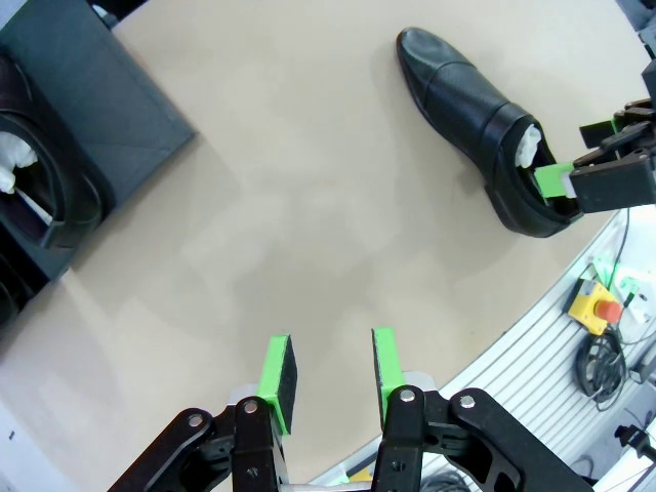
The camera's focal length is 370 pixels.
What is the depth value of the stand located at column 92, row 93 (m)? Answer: Its depth is about 0.272 metres.
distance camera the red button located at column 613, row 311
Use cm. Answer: Approximately 48.6 centimetres.
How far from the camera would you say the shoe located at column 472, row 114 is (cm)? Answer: Approximately 33.3 centimetres.
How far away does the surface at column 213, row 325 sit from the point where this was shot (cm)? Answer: Maybe 38.8 centimetres.
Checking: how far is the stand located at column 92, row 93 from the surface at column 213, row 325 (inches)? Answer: About 10.6 inches, straight-line.
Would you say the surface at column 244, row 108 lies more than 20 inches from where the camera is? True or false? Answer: false
